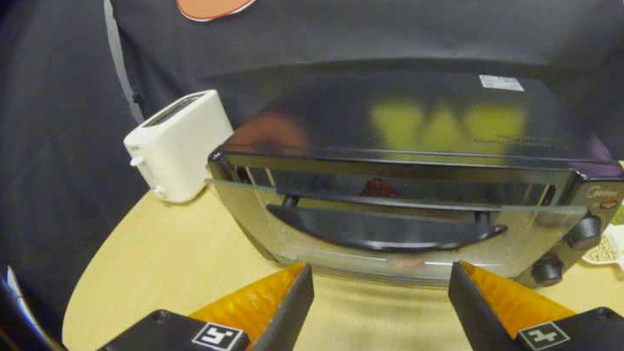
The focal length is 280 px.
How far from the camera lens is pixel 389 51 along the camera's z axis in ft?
1.464

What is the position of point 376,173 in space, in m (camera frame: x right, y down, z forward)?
(0.040, -0.001, 0.172)

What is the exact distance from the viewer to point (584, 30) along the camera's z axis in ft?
0.814

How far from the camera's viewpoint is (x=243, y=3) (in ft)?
1.545

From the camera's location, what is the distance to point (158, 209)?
1.652ft

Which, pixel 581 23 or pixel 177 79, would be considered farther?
pixel 177 79

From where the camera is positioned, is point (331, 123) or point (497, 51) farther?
point (497, 51)

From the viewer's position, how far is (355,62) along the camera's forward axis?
0.478 m

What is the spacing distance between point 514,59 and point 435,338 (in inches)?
20.71

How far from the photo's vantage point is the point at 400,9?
1.293ft

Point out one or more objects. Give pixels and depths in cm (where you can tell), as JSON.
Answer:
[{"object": "white toaster", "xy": [177, 144], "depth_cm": 44.0}, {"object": "white dish", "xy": [620, 238]}, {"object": "toaster oven", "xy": [418, 191]}]

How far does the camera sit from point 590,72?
0.295 m

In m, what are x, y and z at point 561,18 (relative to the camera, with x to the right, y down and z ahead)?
(0.433, -0.341, 0.264)

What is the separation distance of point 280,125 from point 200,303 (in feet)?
0.927

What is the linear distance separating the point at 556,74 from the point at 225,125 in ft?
2.248

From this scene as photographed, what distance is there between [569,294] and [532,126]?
0.239m

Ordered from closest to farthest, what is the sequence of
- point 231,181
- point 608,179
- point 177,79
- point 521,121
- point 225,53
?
point 608,179 < point 521,121 < point 231,181 < point 225,53 < point 177,79

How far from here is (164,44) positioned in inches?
22.77
